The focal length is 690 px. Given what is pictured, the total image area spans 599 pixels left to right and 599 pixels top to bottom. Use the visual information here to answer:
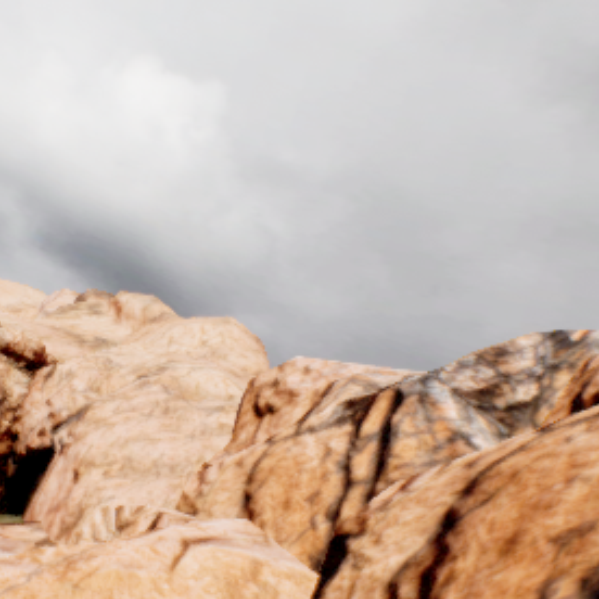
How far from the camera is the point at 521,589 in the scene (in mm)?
8150

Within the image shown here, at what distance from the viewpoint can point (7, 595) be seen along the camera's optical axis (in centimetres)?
1730

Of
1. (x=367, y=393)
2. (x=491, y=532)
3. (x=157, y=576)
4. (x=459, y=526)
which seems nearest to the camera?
(x=491, y=532)

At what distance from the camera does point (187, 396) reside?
32233 millimetres

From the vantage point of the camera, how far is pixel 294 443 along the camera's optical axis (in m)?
23.1

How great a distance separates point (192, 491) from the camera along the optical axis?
24.7 metres

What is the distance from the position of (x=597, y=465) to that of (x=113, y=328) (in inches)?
2035

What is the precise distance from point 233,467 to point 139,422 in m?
7.25

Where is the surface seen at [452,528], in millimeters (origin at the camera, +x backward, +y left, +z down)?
(-10900, -2212, 3532)

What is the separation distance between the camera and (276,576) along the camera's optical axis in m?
18.1

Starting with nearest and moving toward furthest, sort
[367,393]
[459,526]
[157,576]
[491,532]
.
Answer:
[491,532], [459,526], [157,576], [367,393]

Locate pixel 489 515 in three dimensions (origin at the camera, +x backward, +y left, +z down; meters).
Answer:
(-10.39, -2.60, 3.15)

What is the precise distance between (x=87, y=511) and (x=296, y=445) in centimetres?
810

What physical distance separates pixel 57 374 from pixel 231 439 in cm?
1188

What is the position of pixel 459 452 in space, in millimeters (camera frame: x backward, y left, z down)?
(-18509, -3854, 4005)

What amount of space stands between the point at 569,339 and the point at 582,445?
12462 mm

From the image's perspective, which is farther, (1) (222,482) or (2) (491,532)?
(1) (222,482)

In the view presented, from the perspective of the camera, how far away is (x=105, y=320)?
194ft

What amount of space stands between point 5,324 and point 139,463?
2450cm

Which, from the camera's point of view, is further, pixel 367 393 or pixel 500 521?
pixel 367 393

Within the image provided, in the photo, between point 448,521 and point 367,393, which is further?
point 367,393

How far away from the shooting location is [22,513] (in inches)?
1387

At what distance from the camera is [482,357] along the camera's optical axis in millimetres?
22738
